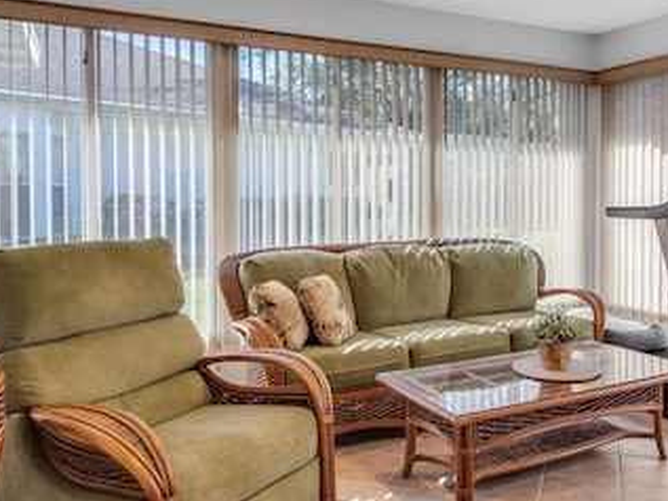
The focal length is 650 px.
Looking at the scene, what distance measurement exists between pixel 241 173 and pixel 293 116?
0.53m

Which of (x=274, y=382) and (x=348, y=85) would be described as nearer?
(x=274, y=382)

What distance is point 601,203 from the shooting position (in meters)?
5.36

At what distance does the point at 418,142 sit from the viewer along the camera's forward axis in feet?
15.6

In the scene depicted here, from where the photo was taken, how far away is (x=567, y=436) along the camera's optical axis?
9.98 ft

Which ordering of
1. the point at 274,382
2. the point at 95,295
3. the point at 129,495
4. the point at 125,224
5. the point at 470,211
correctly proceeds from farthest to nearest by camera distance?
1. the point at 470,211
2. the point at 125,224
3. the point at 274,382
4. the point at 95,295
5. the point at 129,495

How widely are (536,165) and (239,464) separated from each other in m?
3.90

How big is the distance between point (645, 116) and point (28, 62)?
4311 mm

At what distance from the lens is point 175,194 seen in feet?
13.4

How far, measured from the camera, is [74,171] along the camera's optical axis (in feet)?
12.7

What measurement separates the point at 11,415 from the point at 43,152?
2053 millimetres

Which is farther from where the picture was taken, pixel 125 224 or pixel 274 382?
pixel 125 224

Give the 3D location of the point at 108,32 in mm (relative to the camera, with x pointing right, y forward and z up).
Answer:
(-1291, 3907, 1279)

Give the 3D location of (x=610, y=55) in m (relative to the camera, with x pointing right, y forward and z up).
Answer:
(2.33, 5.17, 1.64)

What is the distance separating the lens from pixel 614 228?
530 cm

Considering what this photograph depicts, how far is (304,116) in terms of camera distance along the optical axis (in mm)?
4408

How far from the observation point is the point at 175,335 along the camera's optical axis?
8.84 feet

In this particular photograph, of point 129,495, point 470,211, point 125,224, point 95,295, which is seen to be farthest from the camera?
point 470,211

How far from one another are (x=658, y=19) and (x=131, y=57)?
12.5 feet

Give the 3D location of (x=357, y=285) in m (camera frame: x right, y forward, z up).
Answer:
(0.16, 4.01, -0.20)

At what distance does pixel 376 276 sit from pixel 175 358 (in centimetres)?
166

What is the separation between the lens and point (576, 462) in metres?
3.10

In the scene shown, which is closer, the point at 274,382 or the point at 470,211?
the point at 274,382
